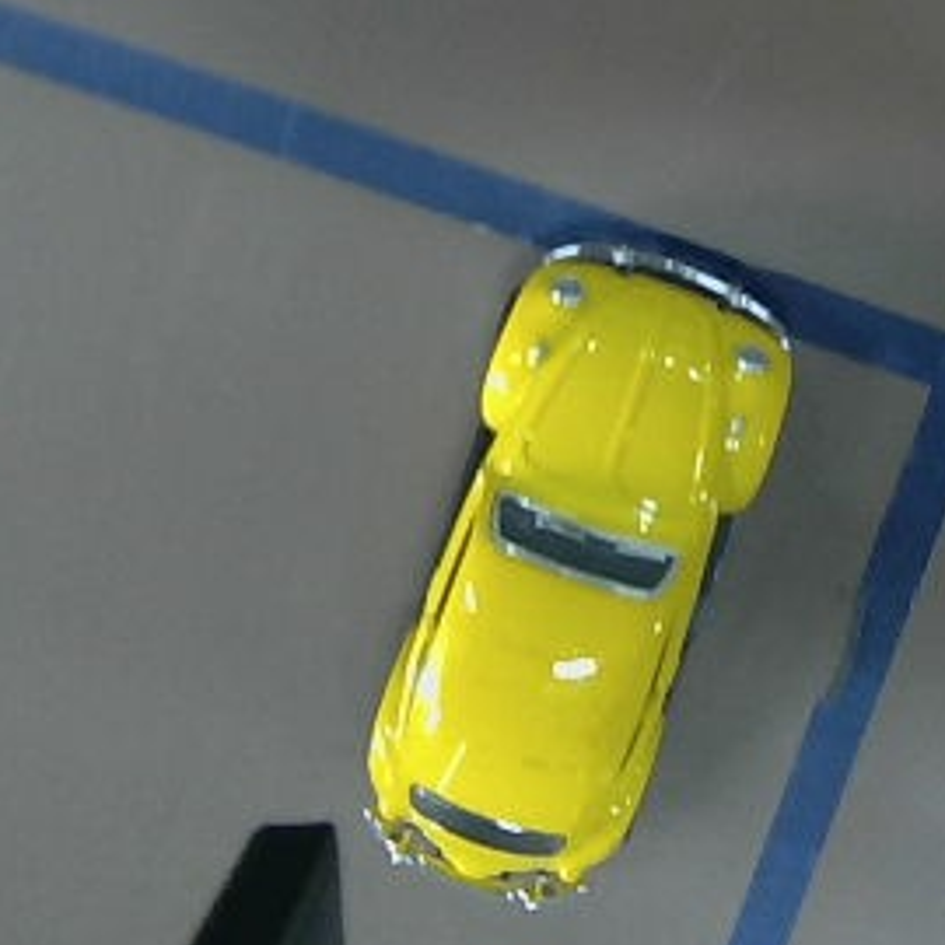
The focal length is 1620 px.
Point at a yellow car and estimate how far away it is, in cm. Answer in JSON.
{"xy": [638, 376], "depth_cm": 25.2}
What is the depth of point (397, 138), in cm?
27.3
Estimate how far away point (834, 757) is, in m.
0.291
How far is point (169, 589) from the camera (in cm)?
29.0
